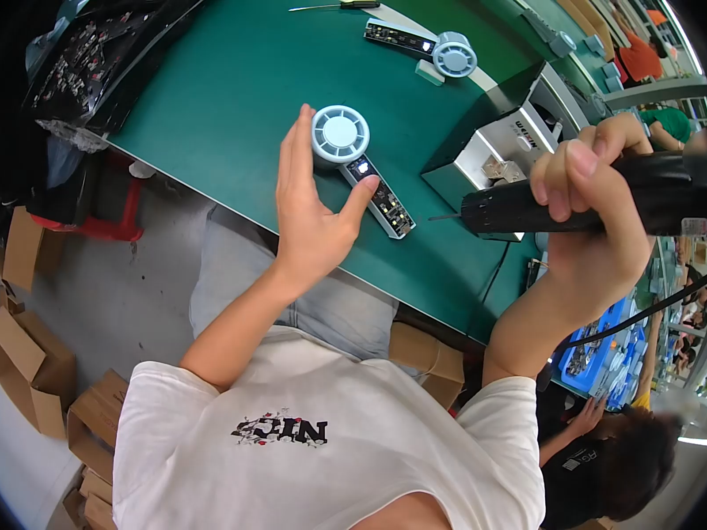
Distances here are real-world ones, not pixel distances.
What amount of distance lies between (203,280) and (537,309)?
0.559 m

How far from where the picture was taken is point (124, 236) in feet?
2.618

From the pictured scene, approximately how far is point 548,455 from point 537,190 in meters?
0.892

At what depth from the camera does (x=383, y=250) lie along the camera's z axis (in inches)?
12.49

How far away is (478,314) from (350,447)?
0.255m

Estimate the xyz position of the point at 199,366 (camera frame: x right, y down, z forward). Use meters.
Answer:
(-0.192, 0.126, 0.282)

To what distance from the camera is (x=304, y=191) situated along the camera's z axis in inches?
8.42

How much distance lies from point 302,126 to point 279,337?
1.036 ft

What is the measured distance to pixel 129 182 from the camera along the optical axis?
71.6cm

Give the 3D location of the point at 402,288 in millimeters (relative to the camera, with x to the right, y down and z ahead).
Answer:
(60, 29, 328)

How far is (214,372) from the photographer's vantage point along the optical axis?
11.22 inches

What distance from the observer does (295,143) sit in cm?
21.2

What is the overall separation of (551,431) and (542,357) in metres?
0.635

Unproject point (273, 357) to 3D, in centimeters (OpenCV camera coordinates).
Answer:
(-12.1, 14.0, 38.3)

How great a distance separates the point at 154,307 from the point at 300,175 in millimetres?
1097

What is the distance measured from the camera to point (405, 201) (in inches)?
12.42

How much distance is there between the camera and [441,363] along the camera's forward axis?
2.777ft

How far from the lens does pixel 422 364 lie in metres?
0.815
